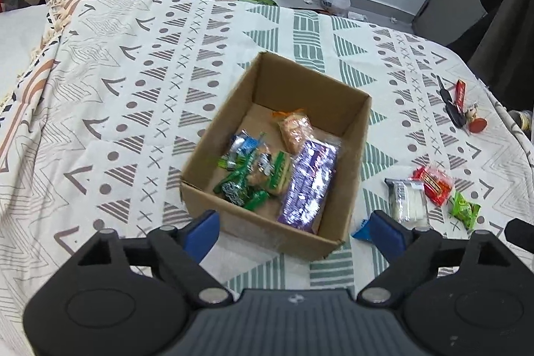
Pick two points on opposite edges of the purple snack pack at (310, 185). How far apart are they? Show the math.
True span ≈ 4.5 cm
Edge pixels: (290, 179), (327, 190)
Span in the image = sqrt((327 - 290)^2 + (190 - 179)^2) = 39 px
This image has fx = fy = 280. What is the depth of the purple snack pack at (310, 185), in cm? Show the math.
Depth = focal length * true span / span in the image = 280 * 4.5 / 39 = 32.3 cm
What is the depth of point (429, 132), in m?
0.472
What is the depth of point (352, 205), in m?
0.252
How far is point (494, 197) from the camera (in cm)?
43.3
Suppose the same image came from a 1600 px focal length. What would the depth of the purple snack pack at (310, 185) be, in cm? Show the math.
Depth = focal length * true span / span in the image = 1600 * 4.5 / 39 = 184.6 cm
